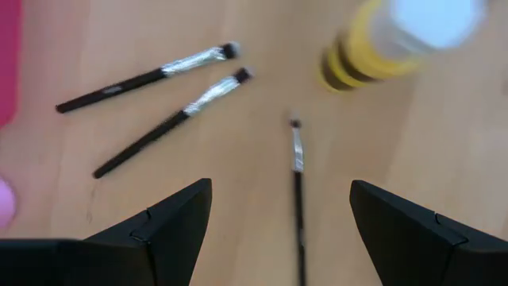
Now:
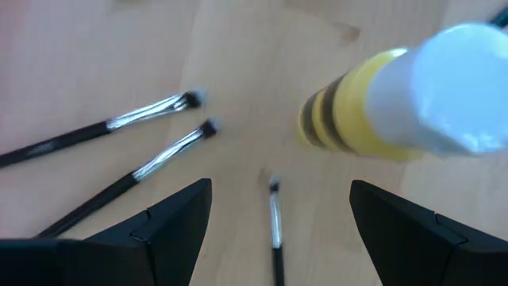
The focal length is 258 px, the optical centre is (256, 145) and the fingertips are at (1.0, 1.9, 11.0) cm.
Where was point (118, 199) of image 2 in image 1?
[172, 130]
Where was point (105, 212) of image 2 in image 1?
[163, 141]
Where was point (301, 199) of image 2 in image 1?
[319, 134]
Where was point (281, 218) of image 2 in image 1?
[302, 150]
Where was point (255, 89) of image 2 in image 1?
[281, 43]
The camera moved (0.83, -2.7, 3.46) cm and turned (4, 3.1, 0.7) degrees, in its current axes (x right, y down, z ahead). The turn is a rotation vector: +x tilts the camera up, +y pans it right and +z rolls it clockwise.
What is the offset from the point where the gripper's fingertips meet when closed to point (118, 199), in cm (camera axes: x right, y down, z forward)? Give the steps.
In image 1: (172, 130)
Lens distortion: small
With the camera's turn undone = (172, 130) rotated by (-4, -3.1, -0.7) degrees = (156, 149)
Shift in y = 149 - 199 = -50 px
Pixels from centre = 149 - 145 = 4 px
Depth = (focal length * move down - pixels from centre * move ahead) / shift = (258 * (-2.7) - 4 * 3.46) / (-50) = (-696.6 - 13.84) / (-50) = -710.44 / (-50) = 14.2 cm
Right of the camera = (x - centre x) * depth / focal length = (118 - 256) * 14.2 / 258 = -7.6 cm
Down from the camera = (y - centre y) * depth / focal length = (199 - 145) * 14.2 / 258 = 3.0 cm
From the fingertips = (right, down, depth) - fingertips = (-7.6, 3.0, 14.2) - (1.0, 1.9, 11.0) = (-8.6, 1.1, 3.2) cm
Between the fingers? no
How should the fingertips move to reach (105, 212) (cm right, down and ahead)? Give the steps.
In image 1: (163, 141)
Lens distortion: small
With the camera's turn undone = (163, 141) rotated by (-4, -3.1, -0.7) degrees = (147, 160)
Shift in y = 160 - 212 = -52 px
Pixels from centre = 160 - 145 = 15 px
Depth = (focal length * move down - pixels from centre * move ahead) / shift = (258 * (-2.7) - 15 * 3.46) / (-52) = (-696.6 - 51.9) / (-52) = -748.5 / (-52) = 14.4 cm
Right of the camera = (x - centre x) * depth / focal length = (105 - 256) * 14.4 / 258 = -8.4 cm
Down from the camera = (y - centre y) * depth / focal length = (212 - 145) * 14.4 / 258 = 3.7 cm
From the fingertips = (right, down, depth) - fingertips = (-8.4, 3.7, 14.4) - (1.0, 1.9, 11.0) = (-9.4, 1.8, 3.4) cm
Between the fingers? no
